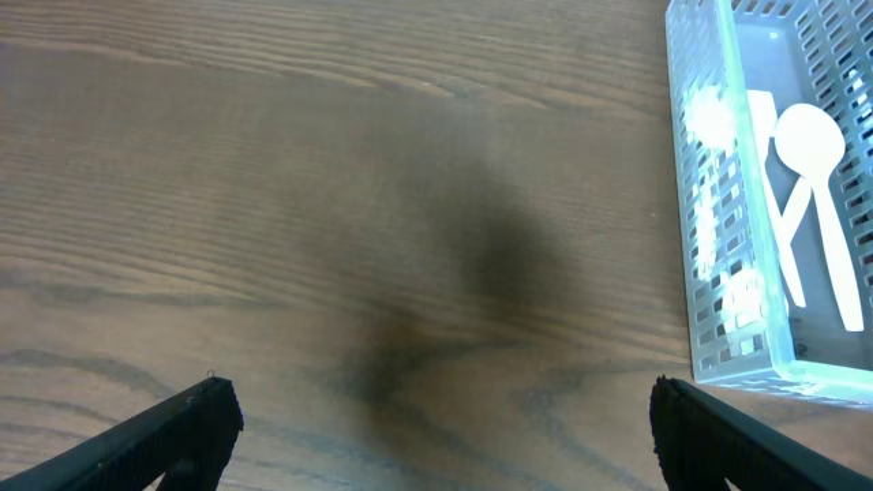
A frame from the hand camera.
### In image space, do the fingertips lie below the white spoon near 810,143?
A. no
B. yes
B

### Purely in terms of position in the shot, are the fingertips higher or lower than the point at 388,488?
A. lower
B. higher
B

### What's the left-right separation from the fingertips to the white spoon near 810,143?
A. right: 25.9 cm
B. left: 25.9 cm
A

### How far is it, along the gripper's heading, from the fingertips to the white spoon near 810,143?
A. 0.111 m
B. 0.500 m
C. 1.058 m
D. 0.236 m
D

